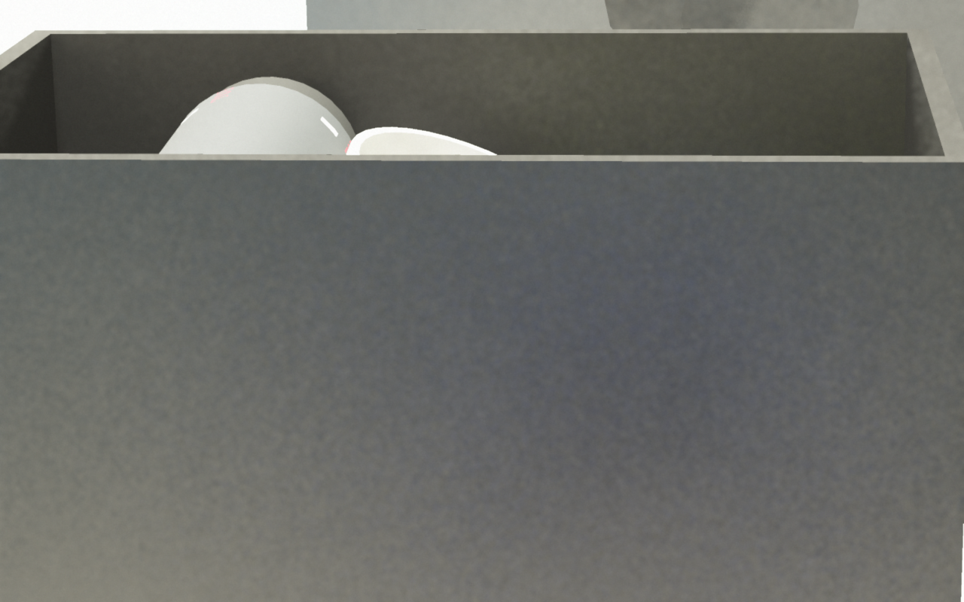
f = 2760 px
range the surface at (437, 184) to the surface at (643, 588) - 5.0 inches
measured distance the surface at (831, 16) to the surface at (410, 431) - 19.6 inches
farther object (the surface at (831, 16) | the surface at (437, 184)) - the surface at (831, 16)
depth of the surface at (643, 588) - 29.8 inches
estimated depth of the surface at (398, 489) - 29.8 inches
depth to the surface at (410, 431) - 29.6 inches
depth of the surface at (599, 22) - 59.3 inches
